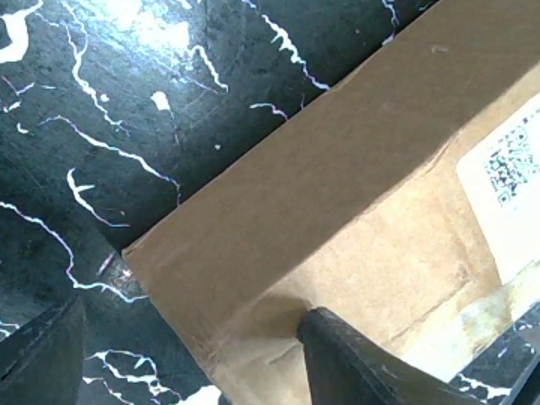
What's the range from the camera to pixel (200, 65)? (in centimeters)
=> 19.3 centimeters.
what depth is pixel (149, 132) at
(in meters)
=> 0.191 meters.
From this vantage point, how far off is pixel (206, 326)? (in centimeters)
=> 14.3 centimeters.
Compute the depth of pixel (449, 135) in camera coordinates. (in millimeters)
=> 157 millimeters.
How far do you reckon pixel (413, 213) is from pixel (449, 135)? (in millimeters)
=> 22 millimeters.
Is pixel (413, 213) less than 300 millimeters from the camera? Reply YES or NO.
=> YES.
